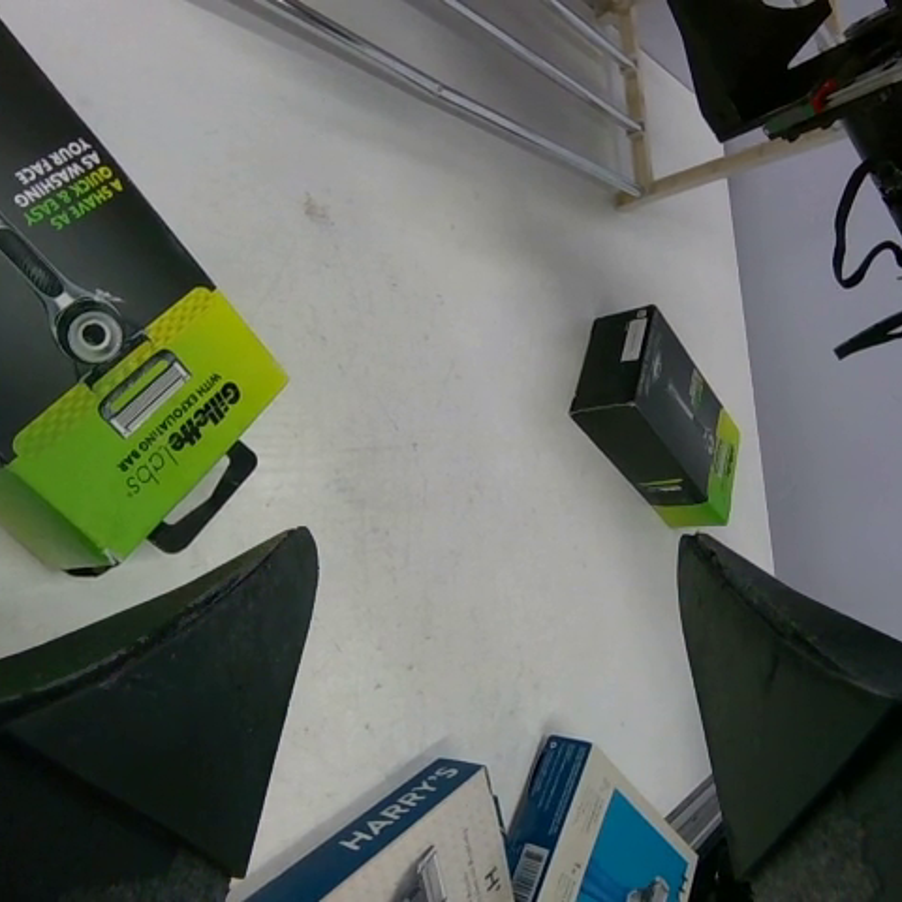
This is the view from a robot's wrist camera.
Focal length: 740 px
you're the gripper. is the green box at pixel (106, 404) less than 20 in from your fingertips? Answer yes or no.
yes
